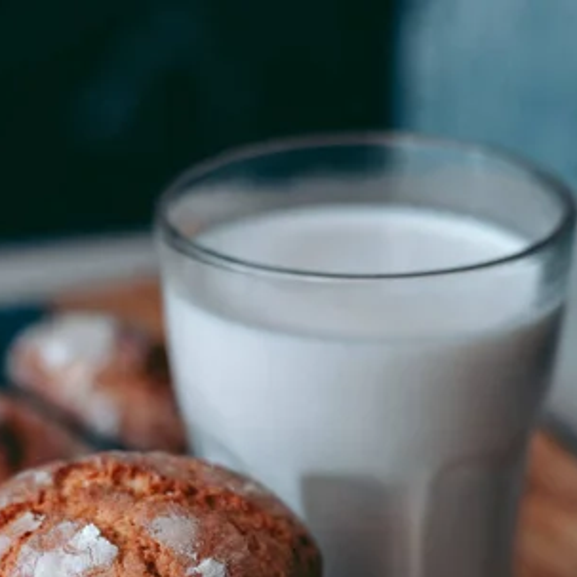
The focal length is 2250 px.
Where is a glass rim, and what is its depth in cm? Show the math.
Location: (360, 139)
Edge pixels: (155, 212), (574, 197)
Size in pixels = sqrt((574 - 155)^2 + (212 - 197)^2) = 419 px
Physical size: about 8.4 cm
Depth = focal length * physical size / size in pixels = 2250 * 8.4 / 419 = 45.1 cm
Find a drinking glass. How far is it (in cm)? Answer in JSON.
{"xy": [379, 397], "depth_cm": 41.7}
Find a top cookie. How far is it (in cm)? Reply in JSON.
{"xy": [130, 572], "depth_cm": 37.1}
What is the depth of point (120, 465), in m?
0.391
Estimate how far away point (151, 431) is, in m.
0.545
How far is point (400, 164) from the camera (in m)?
0.483
